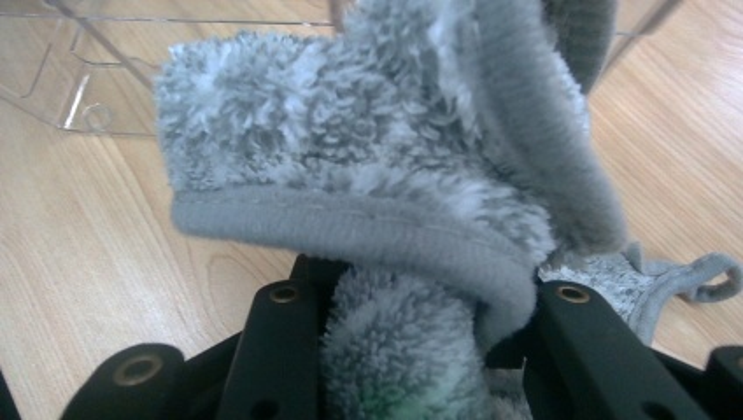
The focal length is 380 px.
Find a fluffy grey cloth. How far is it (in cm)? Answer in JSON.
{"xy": [377, 147], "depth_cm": 6.4}
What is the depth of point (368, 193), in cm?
6.4
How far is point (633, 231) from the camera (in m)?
0.166
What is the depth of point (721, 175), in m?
0.171
